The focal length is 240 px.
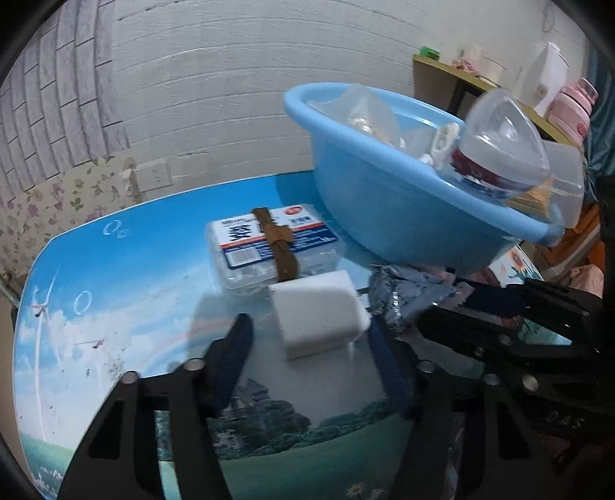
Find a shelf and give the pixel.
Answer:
[480, 80]

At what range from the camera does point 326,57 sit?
48.3 centimetres

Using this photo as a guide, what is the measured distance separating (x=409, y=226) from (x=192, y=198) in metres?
0.188

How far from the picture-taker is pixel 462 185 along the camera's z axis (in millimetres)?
74

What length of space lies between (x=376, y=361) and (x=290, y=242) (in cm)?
7.8

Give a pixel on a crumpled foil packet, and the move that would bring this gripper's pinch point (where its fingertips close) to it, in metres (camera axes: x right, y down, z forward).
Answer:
[407, 292], offset (0.058, -0.015, -0.003)

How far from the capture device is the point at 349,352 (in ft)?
0.417

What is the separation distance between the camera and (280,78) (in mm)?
505

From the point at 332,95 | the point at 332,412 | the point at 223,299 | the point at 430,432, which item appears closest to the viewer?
the point at 430,432

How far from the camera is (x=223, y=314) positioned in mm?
134

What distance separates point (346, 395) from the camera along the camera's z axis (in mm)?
110

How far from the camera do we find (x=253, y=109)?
1.824ft

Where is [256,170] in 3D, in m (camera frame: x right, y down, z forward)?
(-0.171, -0.285, 0.722)

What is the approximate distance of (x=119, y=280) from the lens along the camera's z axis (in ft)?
0.443

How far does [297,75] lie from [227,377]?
70.3 centimetres

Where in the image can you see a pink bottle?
(572, 107)

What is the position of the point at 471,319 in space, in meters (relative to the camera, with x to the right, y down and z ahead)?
(0.077, 0.029, 0.089)

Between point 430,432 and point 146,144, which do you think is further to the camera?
point 146,144

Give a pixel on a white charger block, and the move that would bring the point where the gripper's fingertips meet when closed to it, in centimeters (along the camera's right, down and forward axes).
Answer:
(318, 315), offset (0.5, -0.6, -1.7)

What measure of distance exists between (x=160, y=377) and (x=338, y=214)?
0.144 metres

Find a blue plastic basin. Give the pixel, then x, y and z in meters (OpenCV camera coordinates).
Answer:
[399, 215], at (0.049, -0.023, 0.118)

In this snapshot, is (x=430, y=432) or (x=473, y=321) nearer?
(x=430, y=432)

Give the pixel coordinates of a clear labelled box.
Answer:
(265, 249)
